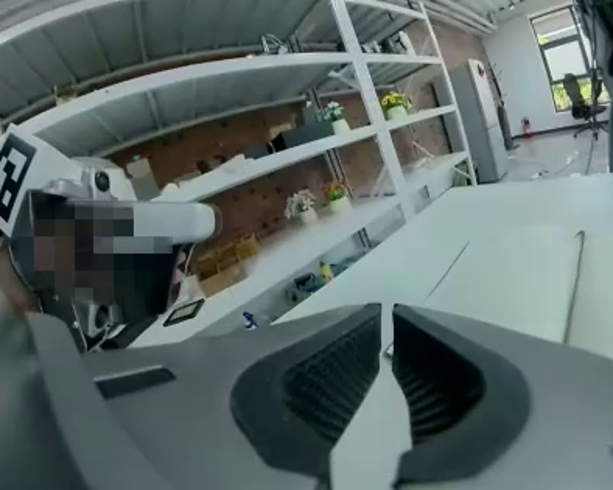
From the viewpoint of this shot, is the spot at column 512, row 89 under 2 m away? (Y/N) N
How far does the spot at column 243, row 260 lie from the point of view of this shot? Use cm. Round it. Depth: 130 cm.
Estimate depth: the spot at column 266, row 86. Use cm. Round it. The spot at column 266, row 86 sits about 112 cm away.
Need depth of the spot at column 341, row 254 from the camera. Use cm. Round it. Around 184 cm.
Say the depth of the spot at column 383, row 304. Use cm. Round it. It's about 29 cm away.
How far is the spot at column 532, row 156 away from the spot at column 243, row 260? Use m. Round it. Around 3.81 m.
